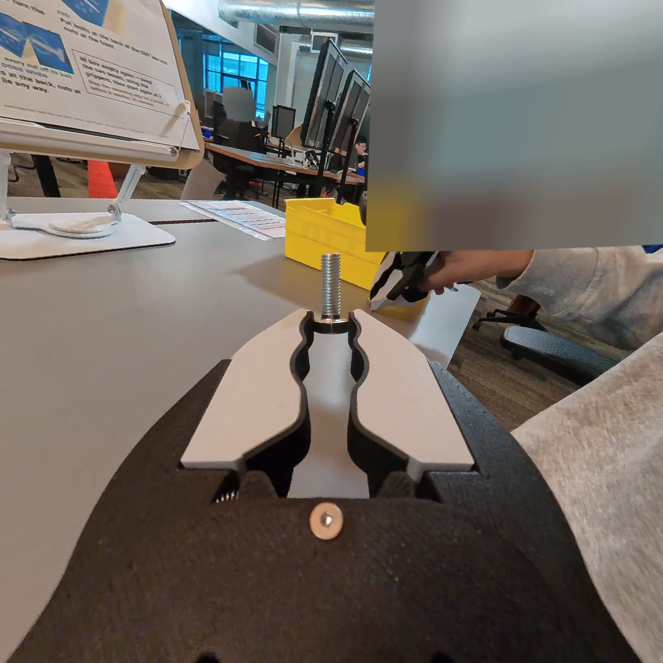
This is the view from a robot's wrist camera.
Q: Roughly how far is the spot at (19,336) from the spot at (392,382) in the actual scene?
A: Approximately 0.329 m.
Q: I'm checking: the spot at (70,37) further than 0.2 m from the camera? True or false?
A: True.
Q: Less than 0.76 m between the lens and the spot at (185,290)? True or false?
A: True.
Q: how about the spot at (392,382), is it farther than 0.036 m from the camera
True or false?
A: True.
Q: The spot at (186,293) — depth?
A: Approximately 0.361 m.
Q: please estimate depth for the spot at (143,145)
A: Approximately 0.370 m.
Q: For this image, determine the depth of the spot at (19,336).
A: Approximately 0.241 m.
